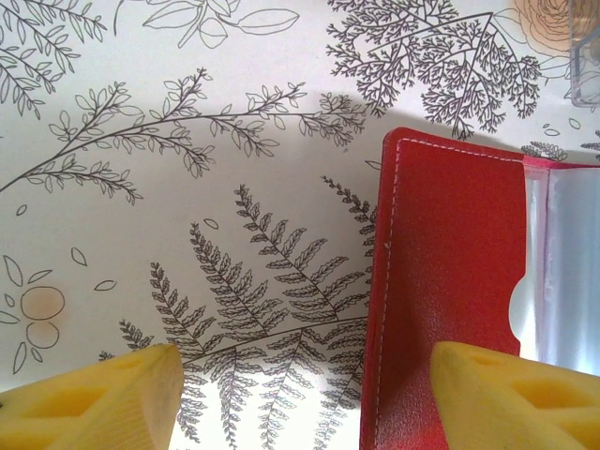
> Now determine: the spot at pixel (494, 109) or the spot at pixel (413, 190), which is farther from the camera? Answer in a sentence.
When the spot at pixel (494, 109) and the spot at pixel (413, 190) are compared by camera distance, the farther is the spot at pixel (494, 109).
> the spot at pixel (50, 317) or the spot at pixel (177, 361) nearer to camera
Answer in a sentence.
From the camera's viewpoint, the closer of the spot at pixel (50, 317) and the spot at pixel (177, 361) is the spot at pixel (177, 361).
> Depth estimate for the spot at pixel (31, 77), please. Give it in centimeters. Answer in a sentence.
The distance between the camera and the spot at pixel (31, 77) comes out to 11.2 centimeters.
